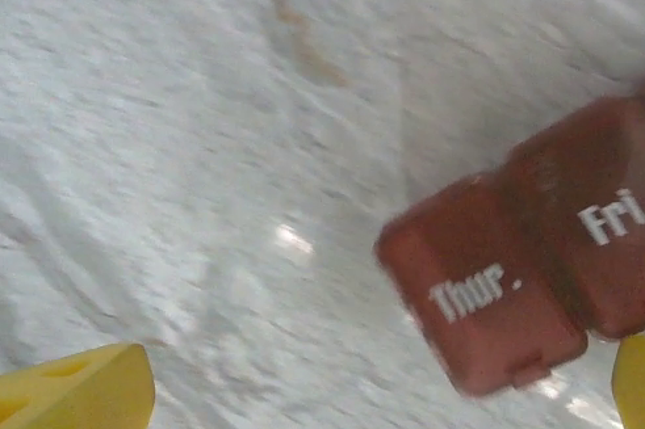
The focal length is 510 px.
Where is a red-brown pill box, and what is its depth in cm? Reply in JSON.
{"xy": [468, 274], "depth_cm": 9.8}
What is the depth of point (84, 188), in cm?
15.0
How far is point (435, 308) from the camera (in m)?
0.100
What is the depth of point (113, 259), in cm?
15.0
